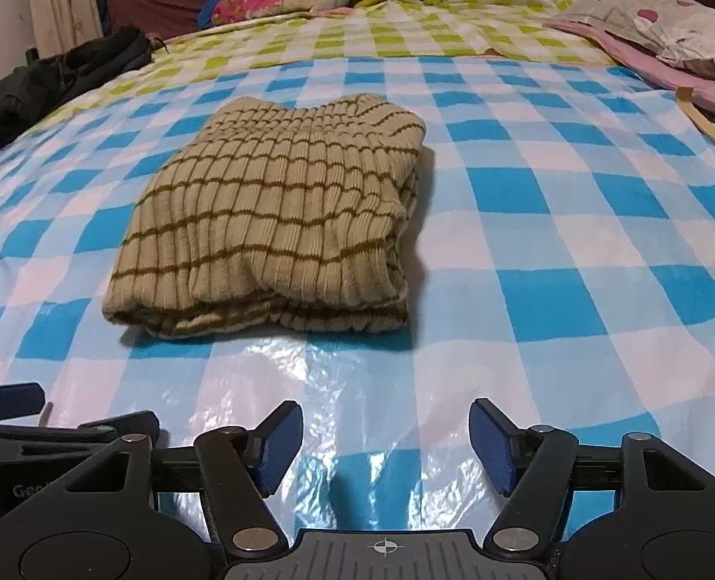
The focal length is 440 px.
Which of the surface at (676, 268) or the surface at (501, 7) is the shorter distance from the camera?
the surface at (676, 268)
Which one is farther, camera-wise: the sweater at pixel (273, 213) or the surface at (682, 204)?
the surface at (682, 204)
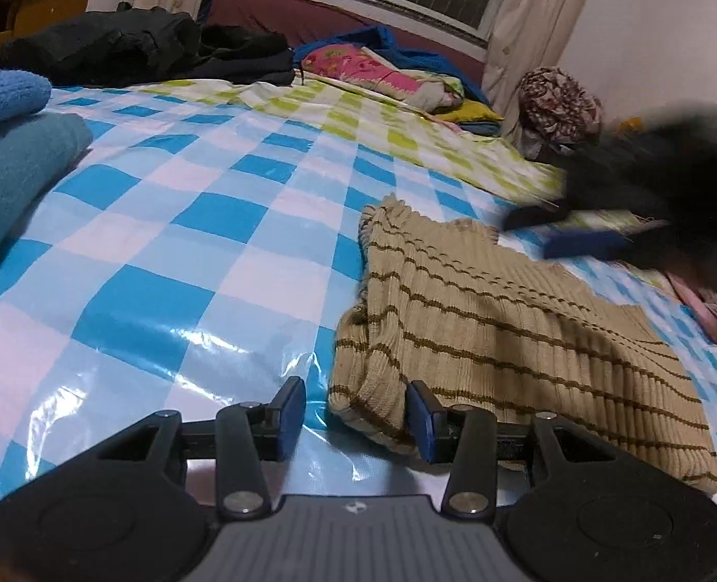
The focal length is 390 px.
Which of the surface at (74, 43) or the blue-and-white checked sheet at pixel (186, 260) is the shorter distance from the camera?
the blue-and-white checked sheet at pixel (186, 260)
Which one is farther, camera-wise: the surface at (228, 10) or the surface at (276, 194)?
the surface at (228, 10)
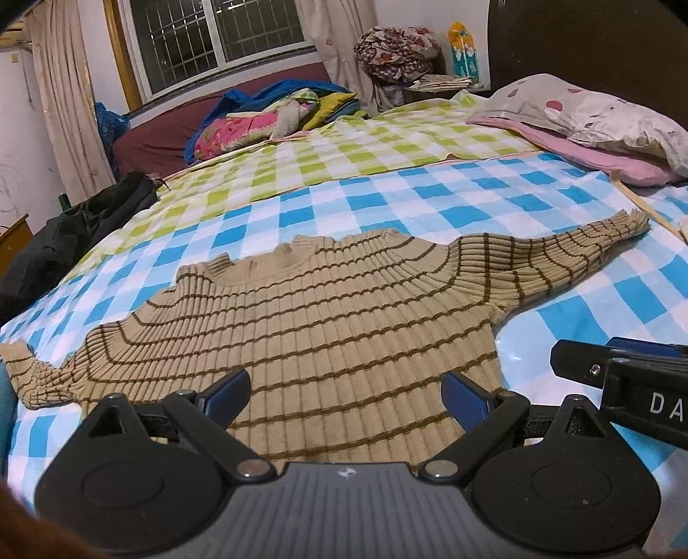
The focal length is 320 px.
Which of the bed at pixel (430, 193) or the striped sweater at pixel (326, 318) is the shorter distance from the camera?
the striped sweater
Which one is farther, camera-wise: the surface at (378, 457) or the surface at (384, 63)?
the surface at (384, 63)
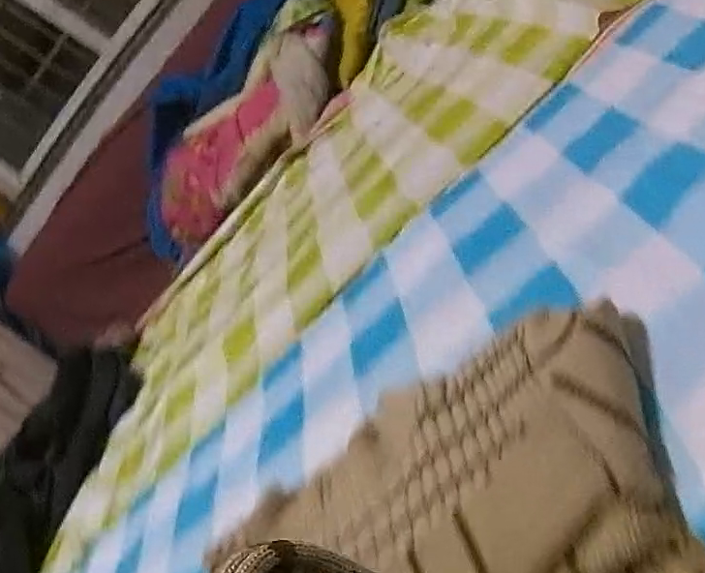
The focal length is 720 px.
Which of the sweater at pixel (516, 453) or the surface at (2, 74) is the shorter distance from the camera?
the sweater at pixel (516, 453)
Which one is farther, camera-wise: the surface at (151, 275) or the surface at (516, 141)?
the surface at (151, 275)
